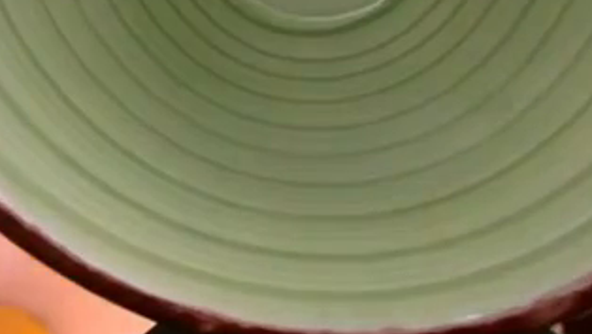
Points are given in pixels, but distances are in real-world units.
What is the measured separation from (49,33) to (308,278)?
1.94 inches

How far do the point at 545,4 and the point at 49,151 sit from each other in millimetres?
77

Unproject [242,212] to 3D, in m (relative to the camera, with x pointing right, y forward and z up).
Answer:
(-0.007, 0.078, -0.006)

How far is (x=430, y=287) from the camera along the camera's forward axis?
0.214 feet

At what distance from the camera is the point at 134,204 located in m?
0.07

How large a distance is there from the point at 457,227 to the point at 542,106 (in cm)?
2.5

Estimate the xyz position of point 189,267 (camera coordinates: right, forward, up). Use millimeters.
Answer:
(-12, 66, -11)

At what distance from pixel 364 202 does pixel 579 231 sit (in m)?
0.03

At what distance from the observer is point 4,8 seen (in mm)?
76

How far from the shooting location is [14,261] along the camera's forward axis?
308 mm

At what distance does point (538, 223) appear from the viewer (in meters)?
0.07

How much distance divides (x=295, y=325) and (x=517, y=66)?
57 mm

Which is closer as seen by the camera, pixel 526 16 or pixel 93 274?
pixel 93 274

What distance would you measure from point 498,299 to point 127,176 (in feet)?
0.15

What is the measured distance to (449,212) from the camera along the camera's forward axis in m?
0.08

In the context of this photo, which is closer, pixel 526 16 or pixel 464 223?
pixel 464 223

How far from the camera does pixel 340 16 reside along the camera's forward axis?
130 mm

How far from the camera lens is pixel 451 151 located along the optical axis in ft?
0.29

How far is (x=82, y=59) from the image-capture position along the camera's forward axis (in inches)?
3.39

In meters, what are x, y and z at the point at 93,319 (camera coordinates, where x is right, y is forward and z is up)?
(-0.106, 0.316, -0.079)
